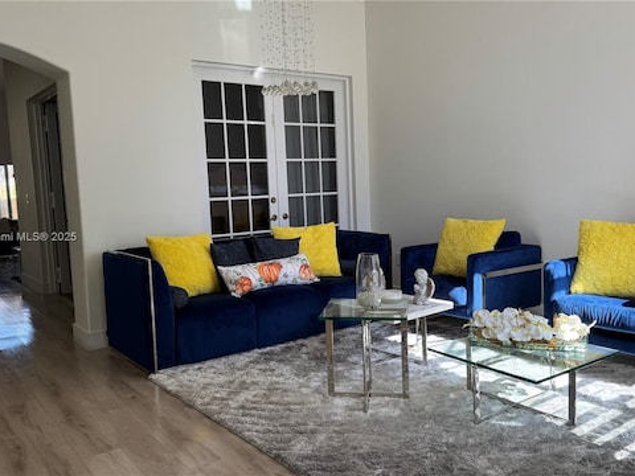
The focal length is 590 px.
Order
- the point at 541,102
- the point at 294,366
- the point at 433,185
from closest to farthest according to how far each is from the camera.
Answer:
1. the point at 294,366
2. the point at 541,102
3. the point at 433,185

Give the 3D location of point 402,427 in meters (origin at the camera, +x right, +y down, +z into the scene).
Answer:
(0.42, 0.93, 2.87)

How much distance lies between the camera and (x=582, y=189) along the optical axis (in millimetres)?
4397

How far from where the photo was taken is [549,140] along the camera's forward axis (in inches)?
181

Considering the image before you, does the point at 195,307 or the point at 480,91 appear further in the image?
the point at 480,91

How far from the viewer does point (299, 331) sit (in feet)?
14.6

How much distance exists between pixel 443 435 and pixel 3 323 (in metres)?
4.57

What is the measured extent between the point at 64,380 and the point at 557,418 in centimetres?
300

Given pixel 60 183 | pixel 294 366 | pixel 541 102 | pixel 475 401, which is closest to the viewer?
pixel 475 401

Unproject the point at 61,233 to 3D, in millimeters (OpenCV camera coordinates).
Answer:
(-2847, -52, 6636)

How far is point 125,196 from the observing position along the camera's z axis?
4.64 meters

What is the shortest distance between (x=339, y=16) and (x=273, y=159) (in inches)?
63.7

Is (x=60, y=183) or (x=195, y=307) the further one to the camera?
(x=60, y=183)

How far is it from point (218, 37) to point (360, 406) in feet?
11.3

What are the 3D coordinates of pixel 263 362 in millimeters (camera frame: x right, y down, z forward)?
(-357, 835, 3952)

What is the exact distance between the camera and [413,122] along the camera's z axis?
18.8ft

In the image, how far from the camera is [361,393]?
10.9ft

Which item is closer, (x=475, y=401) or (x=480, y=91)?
(x=475, y=401)

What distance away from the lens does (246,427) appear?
2.95m

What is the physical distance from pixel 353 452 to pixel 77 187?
9.80ft

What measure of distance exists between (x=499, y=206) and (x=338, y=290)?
62.4 inches

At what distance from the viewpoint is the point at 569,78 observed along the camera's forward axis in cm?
441

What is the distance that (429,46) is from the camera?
17.9ft
